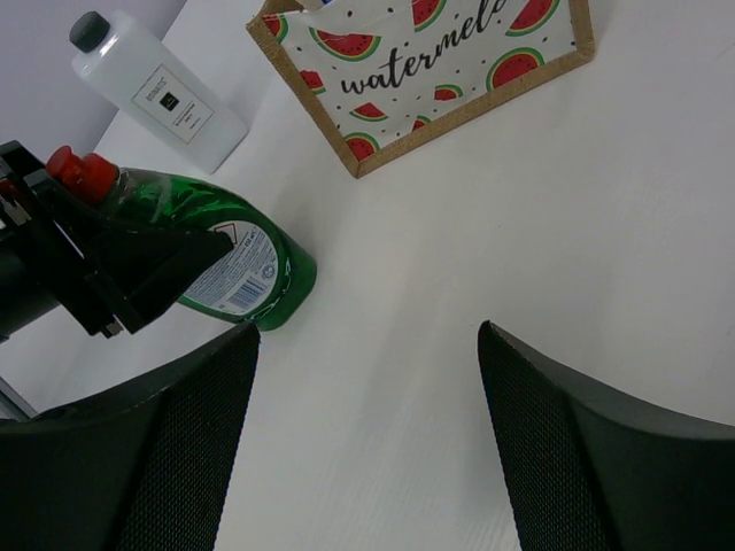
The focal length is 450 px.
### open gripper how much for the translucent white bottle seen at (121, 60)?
Approximately 2.8 inches.

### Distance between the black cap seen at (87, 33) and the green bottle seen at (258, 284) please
Approximately 10.8 inches.

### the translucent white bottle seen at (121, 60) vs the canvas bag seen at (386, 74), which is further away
The translucent white bottle.

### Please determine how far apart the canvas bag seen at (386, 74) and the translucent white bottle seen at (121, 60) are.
Approximately 10.0 inches.

